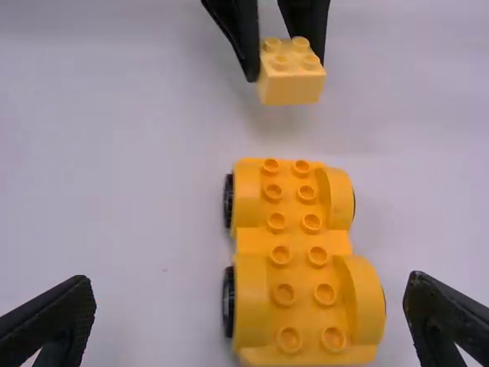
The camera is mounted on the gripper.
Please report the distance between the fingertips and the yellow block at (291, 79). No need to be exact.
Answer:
0.11 metres, roughly.
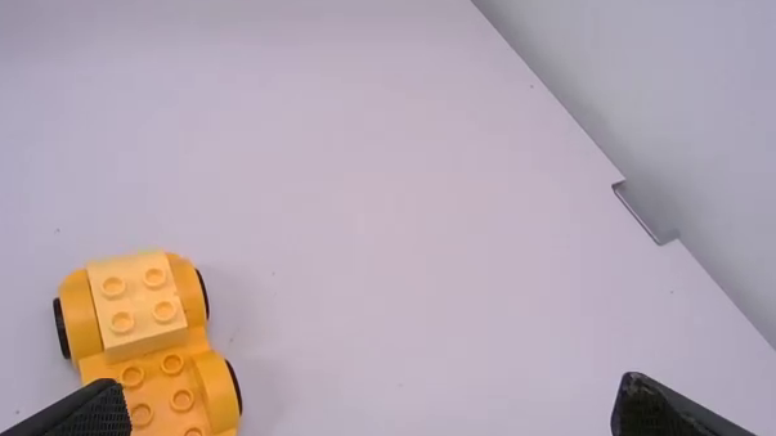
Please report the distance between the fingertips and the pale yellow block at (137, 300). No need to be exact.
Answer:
0.14 metres, roughly.
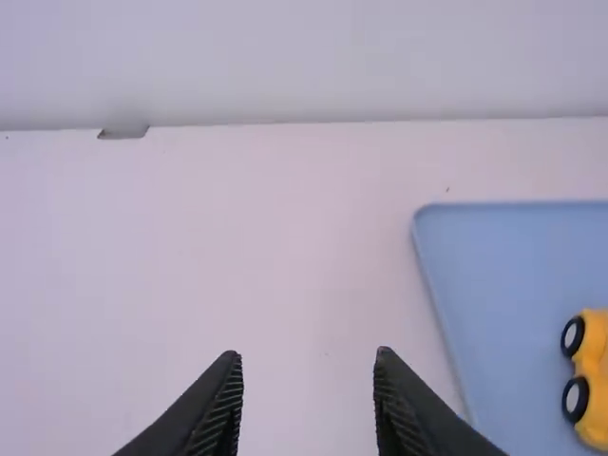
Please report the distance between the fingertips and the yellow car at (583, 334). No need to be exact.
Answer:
0.25 metres, roughly.
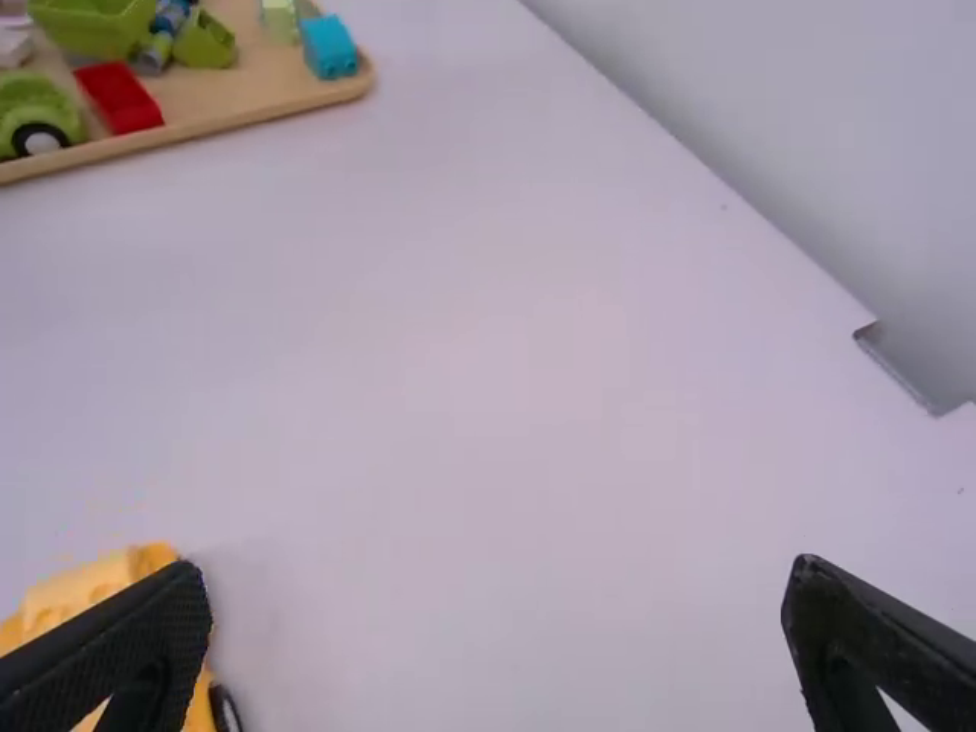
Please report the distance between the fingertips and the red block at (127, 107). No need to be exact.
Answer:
0.42 metres, roughly.
